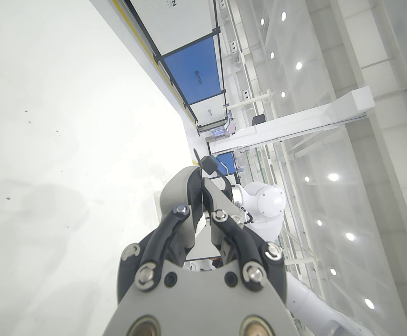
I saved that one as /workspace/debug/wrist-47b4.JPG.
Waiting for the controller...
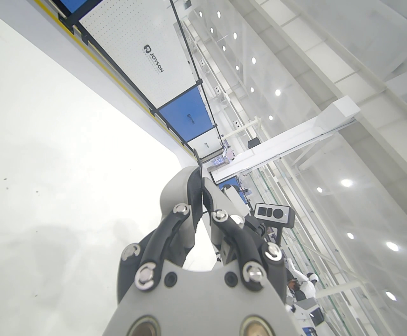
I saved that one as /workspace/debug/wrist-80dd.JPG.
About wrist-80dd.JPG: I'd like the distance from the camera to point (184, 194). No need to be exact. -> In camera coordinates, point (184, 194) has a depth of 0.12 m.
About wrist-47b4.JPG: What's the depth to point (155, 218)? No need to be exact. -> From where the picture was taken, point (155, 218) is about 0.34 m away.
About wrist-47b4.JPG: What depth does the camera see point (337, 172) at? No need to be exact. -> The z-distance from the camera to point (337, 172) is 2.69 m.
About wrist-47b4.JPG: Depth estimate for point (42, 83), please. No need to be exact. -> The photo places point (42, 83) at a depth of 0.16 m.
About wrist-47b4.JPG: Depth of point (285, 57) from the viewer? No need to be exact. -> Measured from the camera, point (285, 57) is 3.18 m away.
